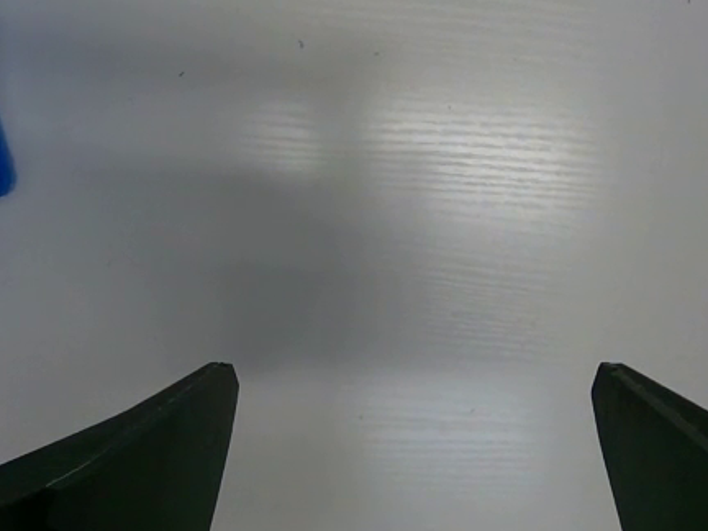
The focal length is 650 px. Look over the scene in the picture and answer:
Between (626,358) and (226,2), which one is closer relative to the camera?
(226,2)

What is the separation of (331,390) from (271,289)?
0.055 meters

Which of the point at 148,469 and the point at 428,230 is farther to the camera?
the point at 428,230

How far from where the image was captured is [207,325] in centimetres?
29.1

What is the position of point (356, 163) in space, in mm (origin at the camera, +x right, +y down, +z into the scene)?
(2, -43, 277)

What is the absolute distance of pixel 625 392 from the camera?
12.1 cm

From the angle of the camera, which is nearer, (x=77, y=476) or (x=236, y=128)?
(x=77, y=476)

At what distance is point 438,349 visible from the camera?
0.295m

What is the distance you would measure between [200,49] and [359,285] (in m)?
0.116

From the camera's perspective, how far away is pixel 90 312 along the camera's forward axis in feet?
0.947

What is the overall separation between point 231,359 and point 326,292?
52mm

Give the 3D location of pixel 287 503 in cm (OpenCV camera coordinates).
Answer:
(-3.1, 11.4, 30.9)

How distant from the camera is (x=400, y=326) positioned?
292 millimetres

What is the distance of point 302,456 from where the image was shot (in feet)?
0.998

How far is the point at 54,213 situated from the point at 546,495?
26.0 cm

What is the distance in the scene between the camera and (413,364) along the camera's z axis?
0.296 meters

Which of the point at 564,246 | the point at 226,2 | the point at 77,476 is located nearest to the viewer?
the point at 77,476

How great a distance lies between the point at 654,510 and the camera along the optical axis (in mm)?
105

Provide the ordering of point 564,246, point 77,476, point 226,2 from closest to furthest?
1. point 77,476
2. point 226,2
3. point 564,246

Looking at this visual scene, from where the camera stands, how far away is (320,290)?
0.946 ft

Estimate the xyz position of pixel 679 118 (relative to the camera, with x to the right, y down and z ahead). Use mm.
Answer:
(145, -66, 275)

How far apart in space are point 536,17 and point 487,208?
0.272 feet

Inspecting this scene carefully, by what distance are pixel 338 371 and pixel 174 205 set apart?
0.331 feet
